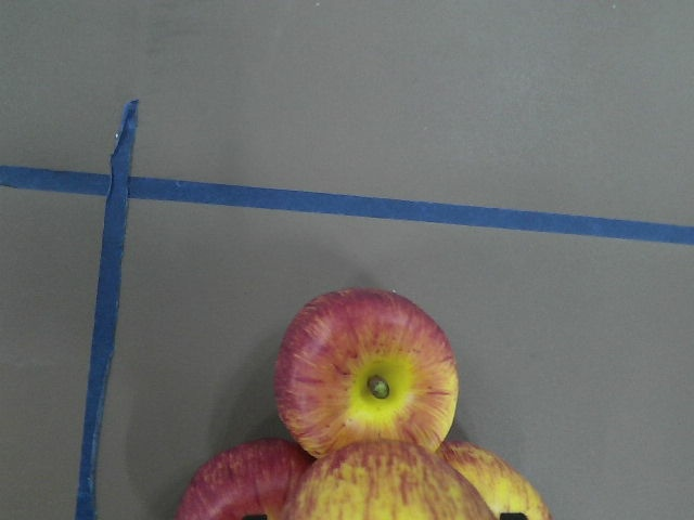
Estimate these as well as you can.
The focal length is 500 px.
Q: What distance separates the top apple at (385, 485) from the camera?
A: 13.9 centimetres
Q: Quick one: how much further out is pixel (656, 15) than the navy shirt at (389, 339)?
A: There isn't a navy shirt in this view.
